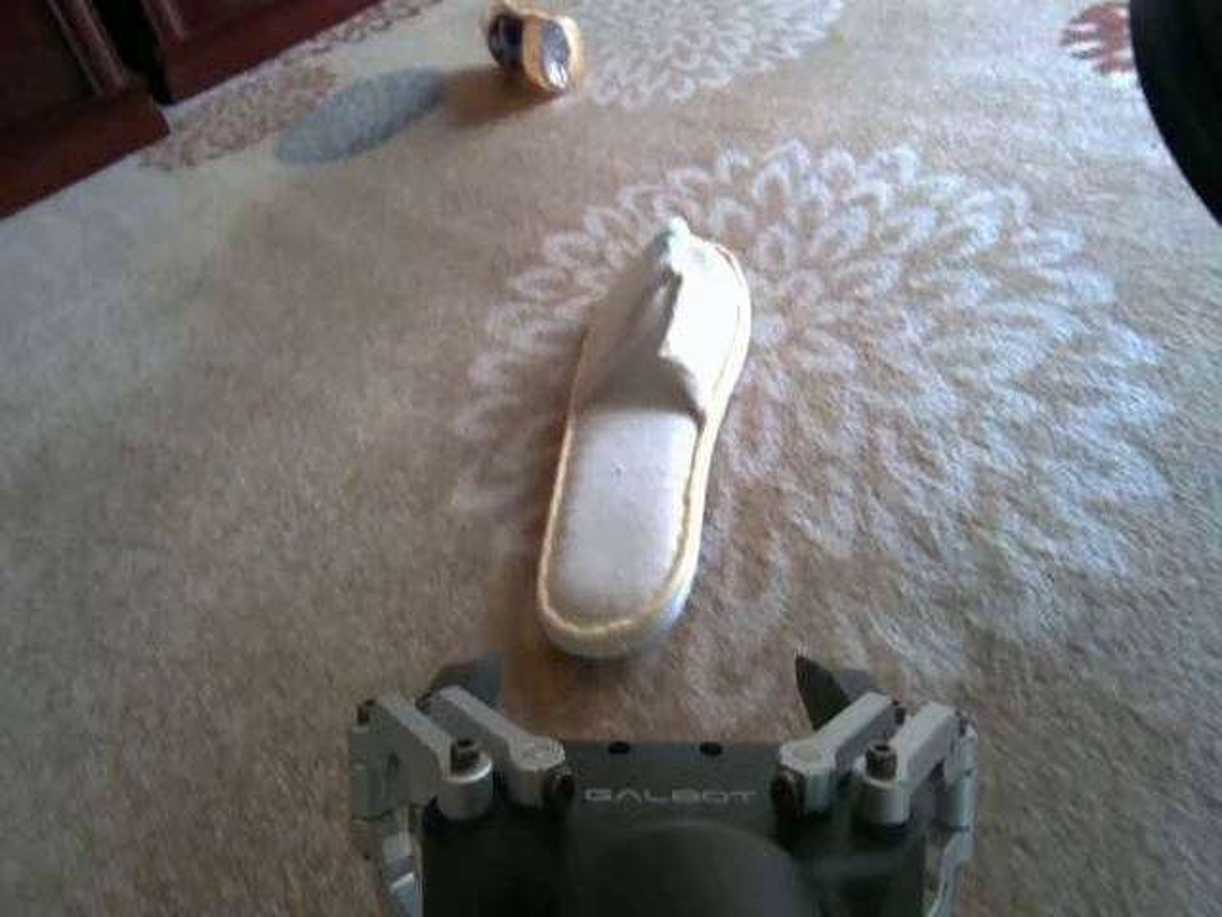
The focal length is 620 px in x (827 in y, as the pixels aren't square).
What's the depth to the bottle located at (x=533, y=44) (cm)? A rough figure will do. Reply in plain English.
From the lens, the bottle located at (x=533, y=44) is about 73 centimeters away.
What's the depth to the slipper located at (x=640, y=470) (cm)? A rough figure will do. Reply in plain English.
From the lens, the slipper located at (x=640, y=470) is about 33 centimeters away.
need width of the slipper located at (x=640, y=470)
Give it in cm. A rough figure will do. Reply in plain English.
Width-wise, the slipper located at (x=640, y=470) comes in at 9 centimeters.
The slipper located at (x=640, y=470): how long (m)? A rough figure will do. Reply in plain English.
The actual length of the slipper located at (x=640, y=470) is close to 0.24 meters.
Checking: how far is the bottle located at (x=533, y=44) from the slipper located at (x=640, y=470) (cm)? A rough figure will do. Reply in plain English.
The Euclidean distance from the bottle located at (x=533, y=44) to the slipper located at (x=640, y=470) measures 55 centimeters.
